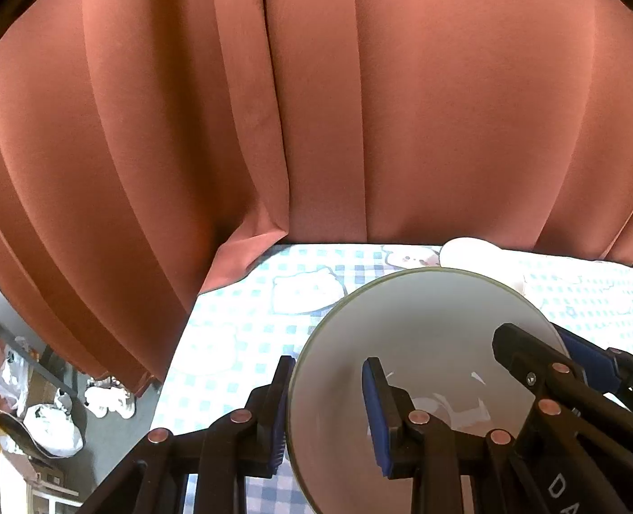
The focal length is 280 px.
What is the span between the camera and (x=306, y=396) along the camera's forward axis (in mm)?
94

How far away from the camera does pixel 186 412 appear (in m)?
0.26

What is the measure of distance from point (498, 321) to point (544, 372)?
51 millimetres

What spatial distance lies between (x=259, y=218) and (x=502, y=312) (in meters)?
0.36

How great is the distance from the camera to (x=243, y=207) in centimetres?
46.9

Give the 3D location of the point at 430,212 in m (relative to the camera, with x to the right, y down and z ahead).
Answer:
(0.179, -0.074, 0.414)

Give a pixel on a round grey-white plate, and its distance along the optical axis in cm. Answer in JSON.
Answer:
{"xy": [419, 337], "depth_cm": 12.4}

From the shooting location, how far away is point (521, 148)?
304 mm

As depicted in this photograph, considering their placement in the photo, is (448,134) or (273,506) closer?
(273,506)

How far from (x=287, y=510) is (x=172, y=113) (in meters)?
0.50

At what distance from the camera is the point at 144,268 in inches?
16.41

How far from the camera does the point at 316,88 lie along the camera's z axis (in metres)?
0.27

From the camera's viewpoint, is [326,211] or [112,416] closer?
[326,211]

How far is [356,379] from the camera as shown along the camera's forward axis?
0.386 feet

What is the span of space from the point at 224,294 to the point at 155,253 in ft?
0.46

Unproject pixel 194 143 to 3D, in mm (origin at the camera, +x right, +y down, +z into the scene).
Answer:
(-188, -180, 376)

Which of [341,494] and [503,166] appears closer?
[341,494]

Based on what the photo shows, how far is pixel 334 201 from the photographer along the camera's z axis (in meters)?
0.40

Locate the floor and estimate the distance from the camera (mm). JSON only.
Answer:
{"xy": [114, 446], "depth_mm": 762}
